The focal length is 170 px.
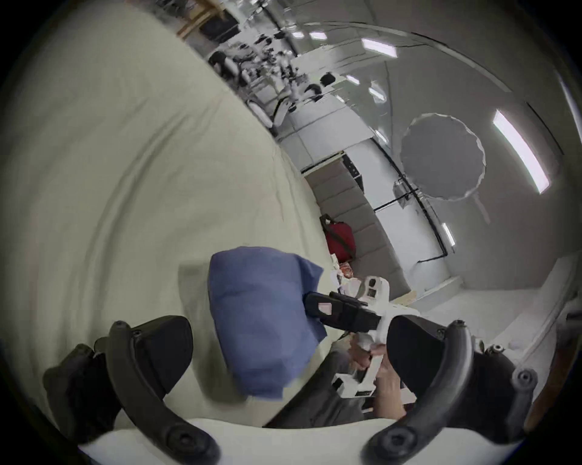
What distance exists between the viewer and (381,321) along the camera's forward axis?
9.09 inches

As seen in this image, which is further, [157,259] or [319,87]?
[319,87]

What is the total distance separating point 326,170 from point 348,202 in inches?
14.32

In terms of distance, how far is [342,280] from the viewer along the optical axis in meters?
0.814

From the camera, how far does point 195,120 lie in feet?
0.818

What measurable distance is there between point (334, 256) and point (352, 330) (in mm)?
673

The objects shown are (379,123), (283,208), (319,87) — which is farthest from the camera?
(379,123)

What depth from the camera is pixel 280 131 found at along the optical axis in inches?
131.38

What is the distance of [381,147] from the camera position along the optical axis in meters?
6.669

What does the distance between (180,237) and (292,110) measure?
2.792 meters

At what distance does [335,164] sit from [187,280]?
1403 millimetres

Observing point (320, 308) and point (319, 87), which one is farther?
point (319, 87)

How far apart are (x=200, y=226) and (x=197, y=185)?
64mm

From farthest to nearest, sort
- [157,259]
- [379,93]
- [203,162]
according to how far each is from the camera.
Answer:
[379,93], [203,162], [157,259]

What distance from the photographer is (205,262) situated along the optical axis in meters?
0.165

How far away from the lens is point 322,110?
3.004m

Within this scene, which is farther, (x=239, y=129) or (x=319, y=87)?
(x=319, y=87)

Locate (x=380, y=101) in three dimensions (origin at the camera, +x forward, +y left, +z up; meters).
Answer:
(5.780, -4.183, 6.171)

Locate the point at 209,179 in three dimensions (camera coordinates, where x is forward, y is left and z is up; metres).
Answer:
(0.231, 0.123, 0.081)

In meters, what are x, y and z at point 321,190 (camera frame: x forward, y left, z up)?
(1.281, -0.233, 0.328)

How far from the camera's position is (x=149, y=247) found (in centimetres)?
11.2

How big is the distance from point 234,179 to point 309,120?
11.806ft

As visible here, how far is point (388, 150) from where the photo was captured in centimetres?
660.9
